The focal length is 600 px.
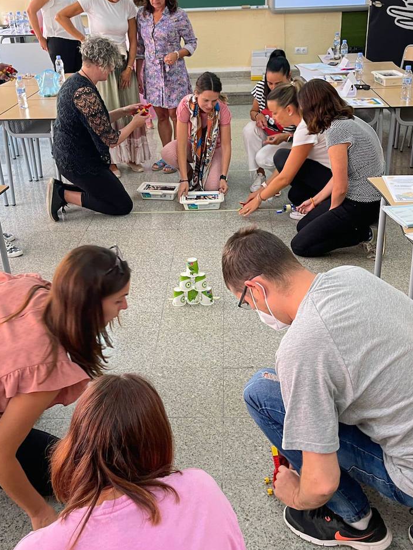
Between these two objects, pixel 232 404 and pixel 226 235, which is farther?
pixel 226 235

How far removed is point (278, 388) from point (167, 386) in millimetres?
833

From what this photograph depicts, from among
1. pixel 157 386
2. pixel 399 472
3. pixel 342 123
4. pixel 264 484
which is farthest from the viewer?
pixel 342 123

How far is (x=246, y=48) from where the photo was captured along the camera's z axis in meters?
7.55

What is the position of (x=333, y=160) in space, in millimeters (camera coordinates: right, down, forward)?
(696, -630, 3313)

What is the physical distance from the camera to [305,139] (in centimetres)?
359

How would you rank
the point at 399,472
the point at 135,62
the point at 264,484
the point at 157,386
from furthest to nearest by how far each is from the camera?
the point at 135,62
the point at 157,386
the point at 264,484
the point at 399,472

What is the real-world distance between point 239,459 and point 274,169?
2.95 m

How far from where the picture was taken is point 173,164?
4.66 meters

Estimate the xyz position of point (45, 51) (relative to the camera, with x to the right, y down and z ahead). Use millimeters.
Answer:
(-1726, -2395, 6342)

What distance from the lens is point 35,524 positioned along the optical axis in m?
1.80

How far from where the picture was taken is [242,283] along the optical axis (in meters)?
1.60

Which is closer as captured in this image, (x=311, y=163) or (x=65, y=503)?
(x=65, y=503)

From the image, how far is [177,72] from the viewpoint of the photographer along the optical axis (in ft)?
15.9

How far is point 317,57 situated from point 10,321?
6981 millimetres

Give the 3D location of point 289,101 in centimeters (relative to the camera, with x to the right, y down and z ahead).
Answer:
(49, -102, 354)

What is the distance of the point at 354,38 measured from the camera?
24.6ft

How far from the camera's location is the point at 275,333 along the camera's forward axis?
2.88 metres

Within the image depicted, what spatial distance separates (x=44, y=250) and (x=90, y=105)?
3.17ft

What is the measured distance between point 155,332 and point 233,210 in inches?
64.4

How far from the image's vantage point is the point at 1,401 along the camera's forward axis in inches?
64.7

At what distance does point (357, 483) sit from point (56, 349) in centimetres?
98
